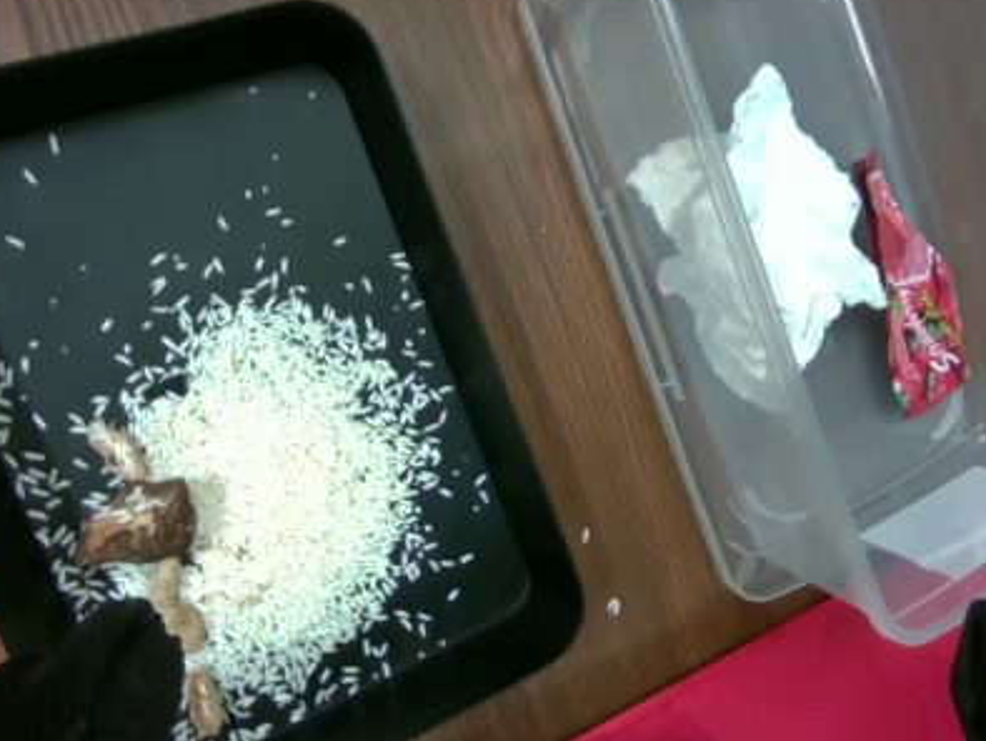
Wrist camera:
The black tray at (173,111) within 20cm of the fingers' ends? no
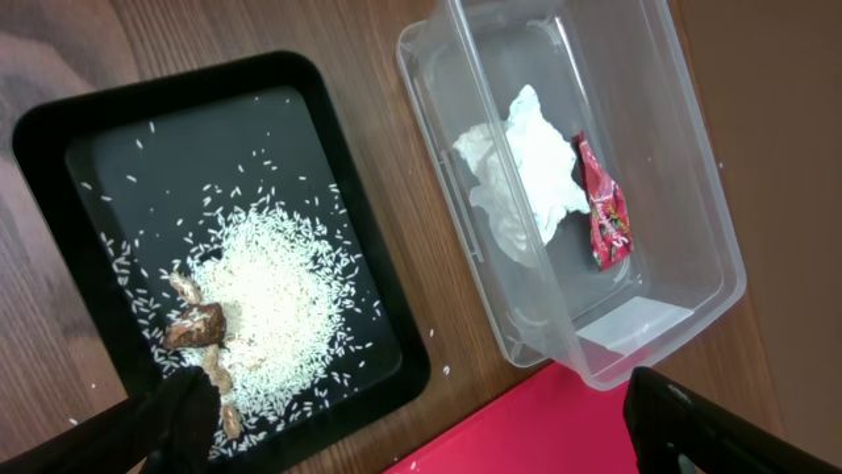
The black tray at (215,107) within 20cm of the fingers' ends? no
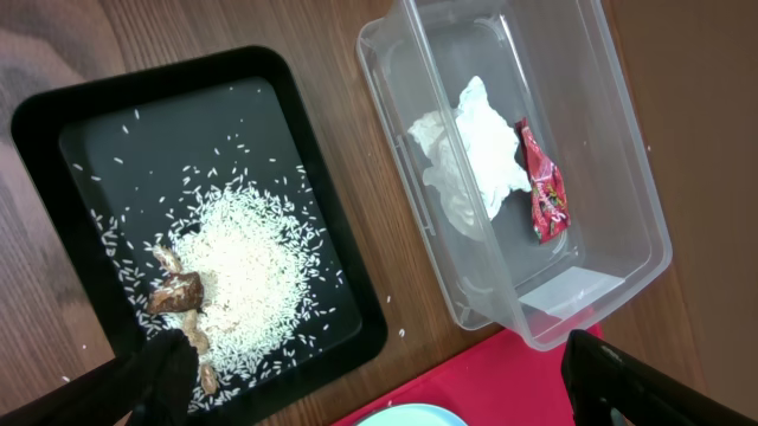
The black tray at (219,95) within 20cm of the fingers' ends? no
